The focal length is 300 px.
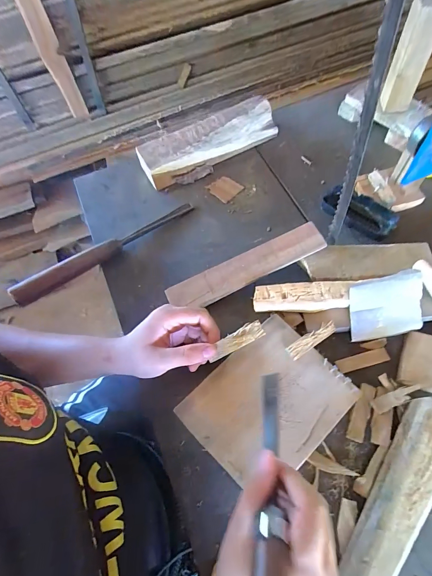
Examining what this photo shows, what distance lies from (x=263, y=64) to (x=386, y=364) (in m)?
1.30

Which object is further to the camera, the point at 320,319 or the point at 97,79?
the point at 97,79

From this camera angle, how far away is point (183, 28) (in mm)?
1208

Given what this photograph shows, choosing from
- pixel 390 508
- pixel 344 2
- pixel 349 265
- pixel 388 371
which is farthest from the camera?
pixel 344 2

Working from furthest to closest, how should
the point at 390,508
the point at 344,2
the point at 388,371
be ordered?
the point at 344,2 > the point at 388,371 > the point at 390,508

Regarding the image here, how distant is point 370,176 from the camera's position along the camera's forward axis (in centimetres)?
50.0

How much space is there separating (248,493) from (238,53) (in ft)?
4.73

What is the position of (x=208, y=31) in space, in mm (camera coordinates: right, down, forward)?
(-19, -858, 1214)

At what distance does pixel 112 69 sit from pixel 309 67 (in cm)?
72.5

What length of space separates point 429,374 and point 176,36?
1.33m

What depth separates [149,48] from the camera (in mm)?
1216

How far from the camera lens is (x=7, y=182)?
4.543 feet

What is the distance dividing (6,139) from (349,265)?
1.34 meters

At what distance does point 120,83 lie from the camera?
4.151ft

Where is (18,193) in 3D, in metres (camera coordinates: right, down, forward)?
(-0.802, -0.359, 1.369)

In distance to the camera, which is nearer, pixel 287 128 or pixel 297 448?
pixel 297 448

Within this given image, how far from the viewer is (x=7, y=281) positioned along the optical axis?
1278 mm

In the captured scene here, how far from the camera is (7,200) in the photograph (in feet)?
4.37

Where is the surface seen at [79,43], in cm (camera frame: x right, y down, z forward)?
(-45.4, -79.9, 120.6)

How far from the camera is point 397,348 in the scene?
36.9 cm

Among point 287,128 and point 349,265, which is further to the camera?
point 287,128

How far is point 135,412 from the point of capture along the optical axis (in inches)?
20.08

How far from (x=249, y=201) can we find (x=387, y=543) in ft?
1.59
